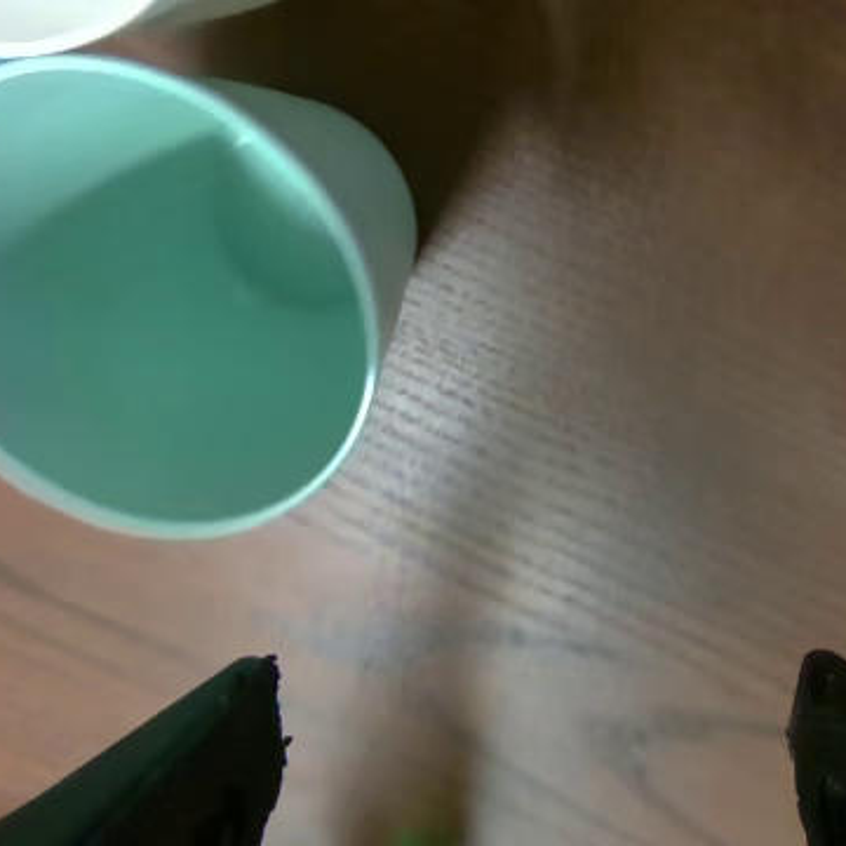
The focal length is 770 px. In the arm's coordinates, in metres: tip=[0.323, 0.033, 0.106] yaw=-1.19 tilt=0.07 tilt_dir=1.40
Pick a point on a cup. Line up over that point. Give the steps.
Cup: pixel (142, 226)
Spot straight below the gripper: (545, 370)
Gap right in the image ≈ -0.089 m
Gap up in the image ≈ 0.041 m
Image right, in the arm's axes = (cos(yaw), sin(yaw)) = (cos(-1.19), sin(-1.19)) = (0.372, -0.928)
Image up, in the arm's axes = (-sin(yaw), cos(yaw)) = (0.928, 0.372)
Move = gap right * image right + gap up * image up = -0.089 * (0.372, -0.928) + 0.041 * (0.928, 0.372) = (0.005, 0.098) m
Target = tip + move = (0.323, 0.033) + (0.005, 0.098) = (0.328, 0.131) m
Length of the move = sqrt(0.005^2 + 0.098^2) = 0.098 m
Lined up before moving (within 0.02 m)? 0.098 >= 0.02, so no
